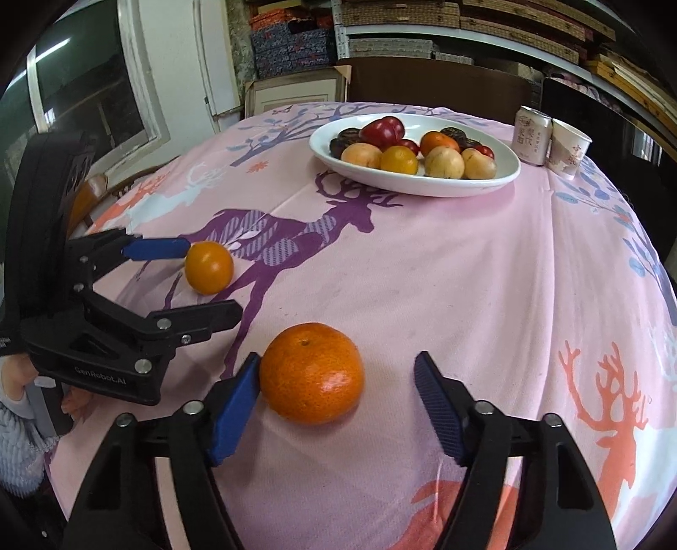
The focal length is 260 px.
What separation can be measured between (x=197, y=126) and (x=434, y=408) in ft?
5.22

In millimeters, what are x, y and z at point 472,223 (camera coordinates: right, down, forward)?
(118, -58, 206)

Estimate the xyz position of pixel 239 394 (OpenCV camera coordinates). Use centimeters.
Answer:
(-3.7, 3.8, 8.5)

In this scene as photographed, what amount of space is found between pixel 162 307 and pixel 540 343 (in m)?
0.27

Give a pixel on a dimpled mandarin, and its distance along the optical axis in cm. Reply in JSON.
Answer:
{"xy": [312, 372], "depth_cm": 9.6}

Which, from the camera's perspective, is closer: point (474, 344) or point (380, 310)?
point (474, 344)

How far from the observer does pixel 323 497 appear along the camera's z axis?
9.0cm

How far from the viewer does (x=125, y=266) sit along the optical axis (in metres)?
0.22

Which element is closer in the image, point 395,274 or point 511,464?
point 511,464

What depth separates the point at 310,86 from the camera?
3.322 feet

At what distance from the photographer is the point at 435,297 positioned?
0.16 meters

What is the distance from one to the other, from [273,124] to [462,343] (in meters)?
0.57

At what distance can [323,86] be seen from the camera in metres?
0.99

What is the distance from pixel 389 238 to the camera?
0.20 m

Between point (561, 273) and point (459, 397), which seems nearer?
point (459, 397)

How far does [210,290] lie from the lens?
16.6cm

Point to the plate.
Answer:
(499, 180)

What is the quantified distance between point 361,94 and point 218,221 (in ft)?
3.79

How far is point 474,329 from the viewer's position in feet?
0.46
